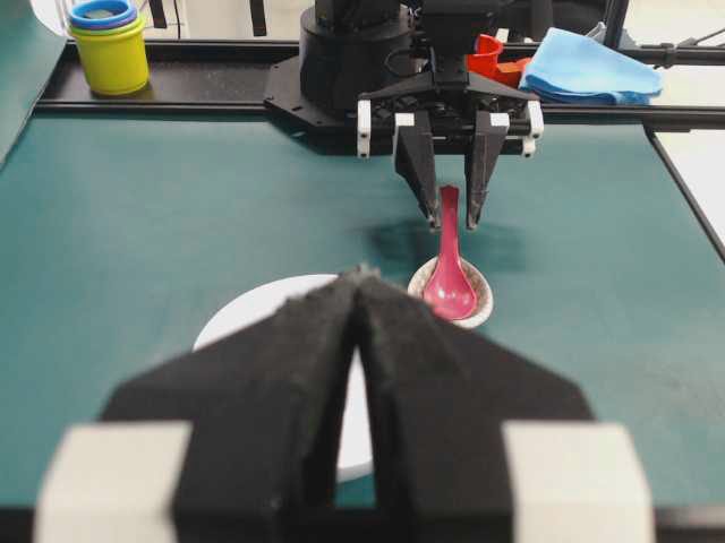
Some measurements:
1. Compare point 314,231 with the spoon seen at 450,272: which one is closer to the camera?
the spoon seen at 450,272
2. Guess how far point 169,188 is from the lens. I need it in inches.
27.8 inches
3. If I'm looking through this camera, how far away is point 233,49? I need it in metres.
0.966 metres
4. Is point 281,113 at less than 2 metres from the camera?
yes
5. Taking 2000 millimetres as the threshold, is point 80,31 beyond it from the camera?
no
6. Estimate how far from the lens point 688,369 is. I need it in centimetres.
51.7 centimetres
